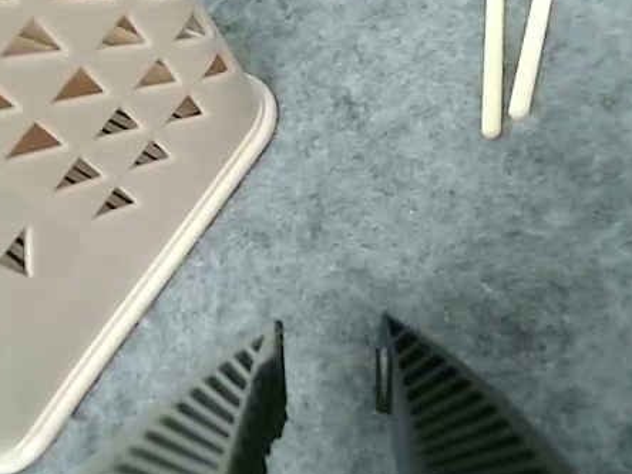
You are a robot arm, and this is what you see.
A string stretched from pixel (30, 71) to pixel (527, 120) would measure twelve centimetres.
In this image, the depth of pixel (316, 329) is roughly seventeen centimetres.
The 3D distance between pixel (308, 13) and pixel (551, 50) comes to eight centimetres.
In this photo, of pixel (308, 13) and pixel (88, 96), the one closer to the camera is pixel (88, 96).
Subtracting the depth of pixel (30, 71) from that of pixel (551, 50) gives five centimetres.
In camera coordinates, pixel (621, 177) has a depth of sixteen centimetres.
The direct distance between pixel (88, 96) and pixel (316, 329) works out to eight centimetres.
